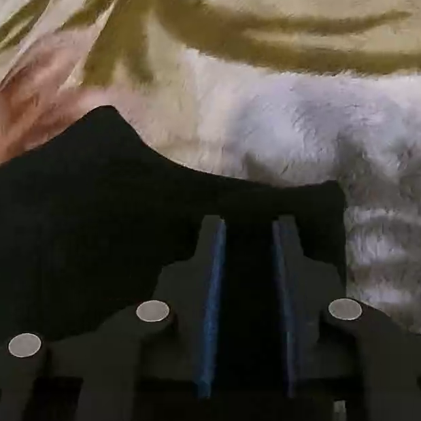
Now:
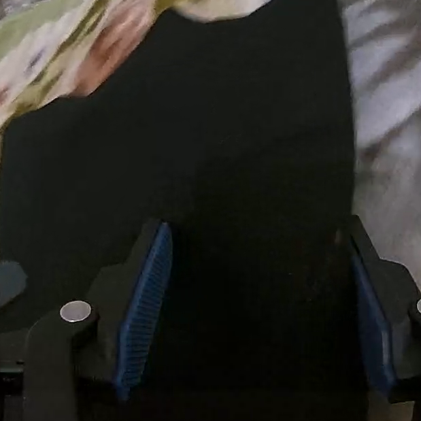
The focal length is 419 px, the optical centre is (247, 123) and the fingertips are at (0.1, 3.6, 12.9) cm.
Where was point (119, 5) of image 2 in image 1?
[48, 37]
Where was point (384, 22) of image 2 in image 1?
[384, 257]
